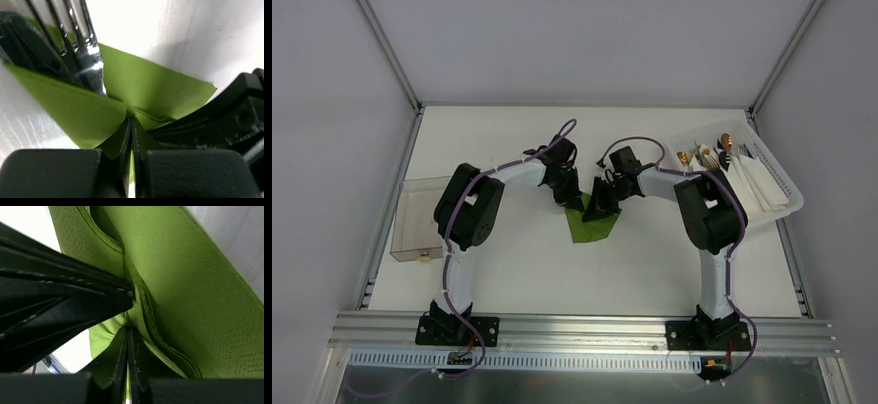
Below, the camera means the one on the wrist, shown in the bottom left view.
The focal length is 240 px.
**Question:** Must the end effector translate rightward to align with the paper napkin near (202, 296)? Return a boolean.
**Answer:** true

